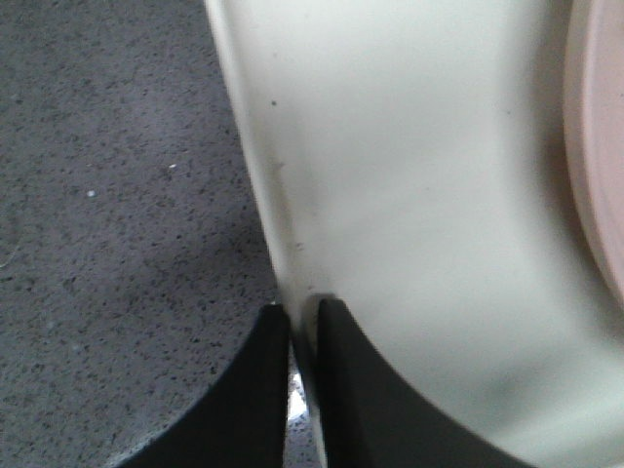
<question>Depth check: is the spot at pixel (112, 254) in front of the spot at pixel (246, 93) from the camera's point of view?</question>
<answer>no</answer>
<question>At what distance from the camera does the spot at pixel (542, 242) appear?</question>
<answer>The range from the camera to the spot at pixel (542, 242) is 14 centimetres.</answer>
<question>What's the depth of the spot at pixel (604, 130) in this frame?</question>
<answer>The camera depth at the spot at pixel (604, 130) is 13 centimetres.</answer>
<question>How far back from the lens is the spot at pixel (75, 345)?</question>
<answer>The spot at pixel (75, 345) has a depth from the camera of 27 centimetres.</answer>
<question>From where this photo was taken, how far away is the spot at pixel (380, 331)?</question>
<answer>In camera coordinates, the spot at pixel (380, 331) has a depth of 14 centimetres.</answer>
